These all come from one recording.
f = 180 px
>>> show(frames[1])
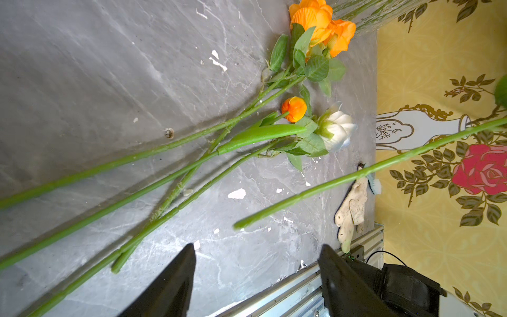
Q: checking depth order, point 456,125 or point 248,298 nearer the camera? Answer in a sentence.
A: Measured from the camera, the closer of point 456,125 and point 248,298 is point 248,298.
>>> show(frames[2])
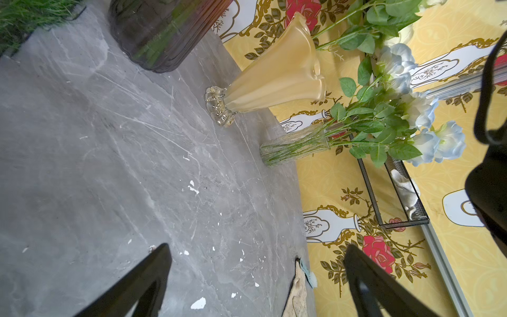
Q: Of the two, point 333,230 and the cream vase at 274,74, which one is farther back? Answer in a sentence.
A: For point 333,230 versus the cream vase at 274,74, the deeper object is point 333,230.
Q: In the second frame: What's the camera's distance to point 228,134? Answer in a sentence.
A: From the look of it, point 228,134 is 424 millimetres from the camera.
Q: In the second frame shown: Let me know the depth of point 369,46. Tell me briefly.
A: Point 369,46 is at a depth of 369 millimetres.
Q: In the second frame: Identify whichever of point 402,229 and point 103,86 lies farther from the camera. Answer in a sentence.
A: Measured from the camera, the farther of point 402,229 and point 103,86 is point 402,229.
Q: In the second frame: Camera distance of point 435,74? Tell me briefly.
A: The range from the camera to point 435,74 is 687 millimetres.
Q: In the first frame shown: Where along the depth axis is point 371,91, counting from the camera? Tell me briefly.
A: The camera depth at point 371,91 is 568 millimetres.
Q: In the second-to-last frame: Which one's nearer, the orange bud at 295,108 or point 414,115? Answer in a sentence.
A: Comparing how far the orange bud at 295,108 and point 414,115 are from the camera, the nearer is the orange bud at 295,108.
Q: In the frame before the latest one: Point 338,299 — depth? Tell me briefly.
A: Point 338,299 appears at a camera distance of 71 millimetres.
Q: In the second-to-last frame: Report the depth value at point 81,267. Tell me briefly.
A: In camera coordinates, point 81,267 has a depth of 131 millimetres.
